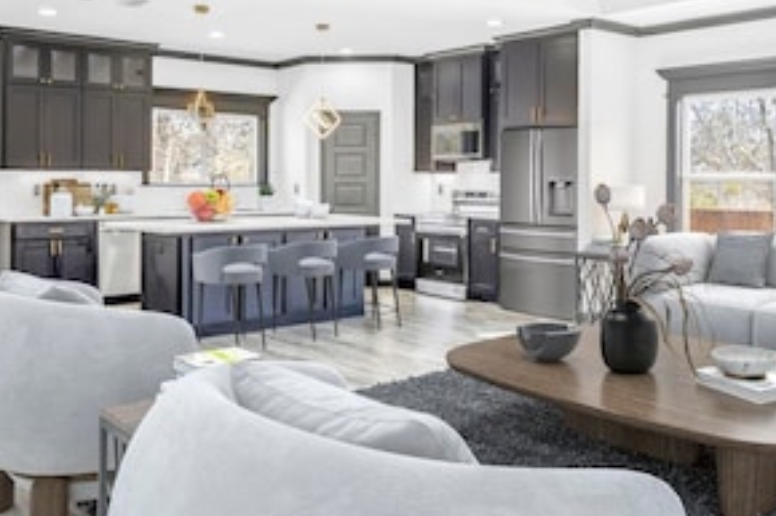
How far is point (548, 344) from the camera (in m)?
3.695
